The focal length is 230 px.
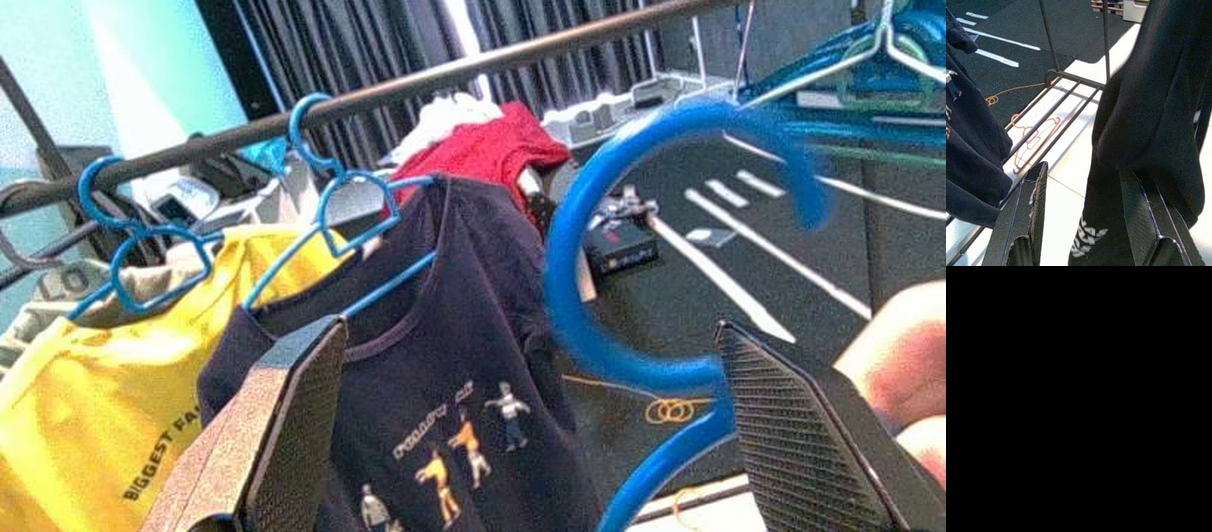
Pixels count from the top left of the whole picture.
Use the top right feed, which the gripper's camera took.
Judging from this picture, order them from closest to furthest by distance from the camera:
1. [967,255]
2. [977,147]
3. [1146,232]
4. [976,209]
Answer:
[1146,232]
[976,209]
[977,147]
[967,255]

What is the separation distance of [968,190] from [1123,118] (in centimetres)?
46.8

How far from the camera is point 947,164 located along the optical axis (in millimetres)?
413

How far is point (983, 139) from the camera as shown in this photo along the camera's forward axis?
0.553 meters

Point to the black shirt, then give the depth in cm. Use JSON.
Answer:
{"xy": [1164, 111], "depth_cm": 8.2}

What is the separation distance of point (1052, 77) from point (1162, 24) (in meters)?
1.116

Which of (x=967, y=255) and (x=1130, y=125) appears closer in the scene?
(x=1130, y=125)

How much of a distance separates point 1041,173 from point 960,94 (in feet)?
1.533

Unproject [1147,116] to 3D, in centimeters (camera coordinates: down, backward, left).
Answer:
(-0.6, -8.2, -2.4)

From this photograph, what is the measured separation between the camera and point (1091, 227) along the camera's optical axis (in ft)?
0.551

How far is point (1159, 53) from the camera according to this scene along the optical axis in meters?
0.075

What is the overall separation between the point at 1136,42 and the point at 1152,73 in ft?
0.043

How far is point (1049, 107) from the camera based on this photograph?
1096 millimetres

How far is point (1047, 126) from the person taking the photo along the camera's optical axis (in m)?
1.016

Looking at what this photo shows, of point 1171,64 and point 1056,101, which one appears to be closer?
point 1171,64

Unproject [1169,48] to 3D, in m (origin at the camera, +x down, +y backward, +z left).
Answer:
(-0.028, -0.075, -0.029)

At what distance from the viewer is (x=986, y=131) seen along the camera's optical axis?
1.823 ft

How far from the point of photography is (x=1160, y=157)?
8.8 centimetres
